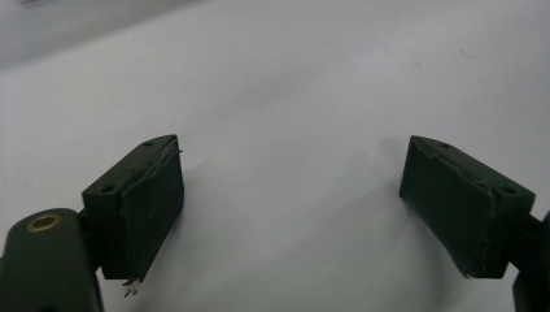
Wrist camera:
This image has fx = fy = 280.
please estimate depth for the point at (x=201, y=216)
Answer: 100 mm
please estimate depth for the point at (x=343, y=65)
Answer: 134 mm
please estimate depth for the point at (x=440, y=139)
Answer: 116 mm
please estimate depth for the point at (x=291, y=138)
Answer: 115 mm
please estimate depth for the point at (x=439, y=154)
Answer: 72 mm
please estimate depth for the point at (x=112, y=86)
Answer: 126 mm
